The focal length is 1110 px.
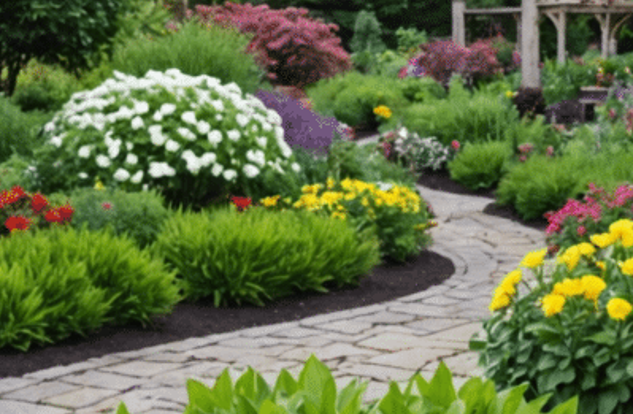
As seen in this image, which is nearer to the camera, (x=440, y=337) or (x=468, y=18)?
(x=440, y=337)

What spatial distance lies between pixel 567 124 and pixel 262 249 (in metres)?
10.3

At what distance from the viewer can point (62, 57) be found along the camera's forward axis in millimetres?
10441

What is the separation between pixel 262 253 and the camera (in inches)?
268

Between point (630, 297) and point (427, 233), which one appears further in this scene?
point (427, 233)

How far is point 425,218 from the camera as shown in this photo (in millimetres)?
8820

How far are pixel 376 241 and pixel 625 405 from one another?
11.3 feet

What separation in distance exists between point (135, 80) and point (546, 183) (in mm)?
3961

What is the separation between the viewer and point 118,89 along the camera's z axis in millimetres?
8650

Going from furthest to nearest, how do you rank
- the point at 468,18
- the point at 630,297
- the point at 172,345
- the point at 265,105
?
the point at 468,18 → the point at 265,105 → the point at 172,345 → the point at 630,297

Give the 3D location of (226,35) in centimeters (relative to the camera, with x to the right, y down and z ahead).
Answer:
(-88, -166, 1068)

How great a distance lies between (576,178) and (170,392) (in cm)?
632

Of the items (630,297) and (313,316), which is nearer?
(630,297)

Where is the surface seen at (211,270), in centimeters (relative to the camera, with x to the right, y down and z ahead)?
(-64, 39, 675)

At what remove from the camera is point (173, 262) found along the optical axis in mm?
6905

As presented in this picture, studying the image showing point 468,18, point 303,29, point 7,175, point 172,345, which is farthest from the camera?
point 468,18

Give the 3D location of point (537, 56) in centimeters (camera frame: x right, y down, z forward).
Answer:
(363, -248, 1820)

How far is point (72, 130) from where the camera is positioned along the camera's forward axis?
8.44 m

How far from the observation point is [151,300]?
610 cm

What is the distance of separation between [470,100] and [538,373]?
10.7m

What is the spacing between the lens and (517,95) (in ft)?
54.2

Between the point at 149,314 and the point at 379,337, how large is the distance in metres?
1.29

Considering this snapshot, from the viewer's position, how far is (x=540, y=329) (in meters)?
4.41
